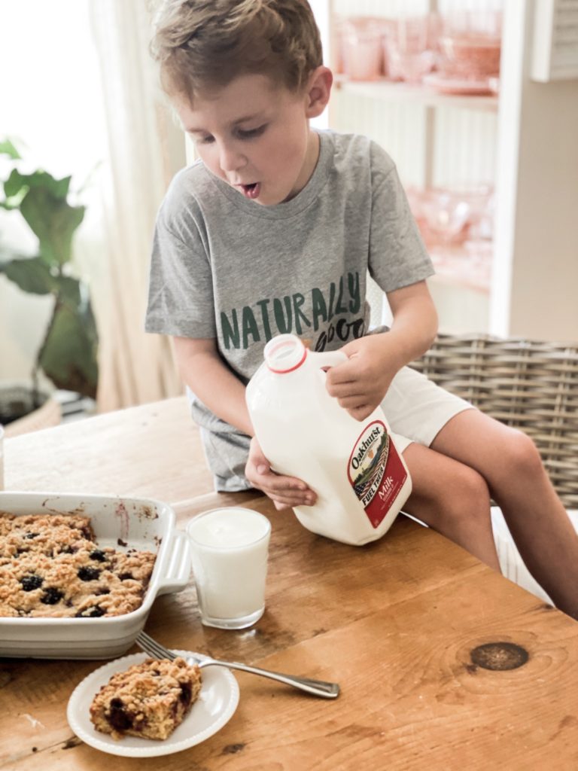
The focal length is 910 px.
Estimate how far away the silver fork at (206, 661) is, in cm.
79.9
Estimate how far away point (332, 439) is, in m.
0.932
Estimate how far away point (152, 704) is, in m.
0.746
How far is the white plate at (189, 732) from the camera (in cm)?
76.1
